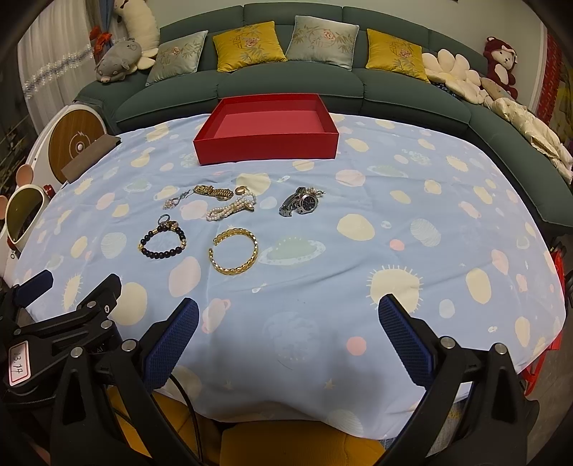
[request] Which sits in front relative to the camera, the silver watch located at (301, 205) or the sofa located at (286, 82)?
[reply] silver watch
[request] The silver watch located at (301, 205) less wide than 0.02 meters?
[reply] no
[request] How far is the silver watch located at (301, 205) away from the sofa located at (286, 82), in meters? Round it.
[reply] 0.87
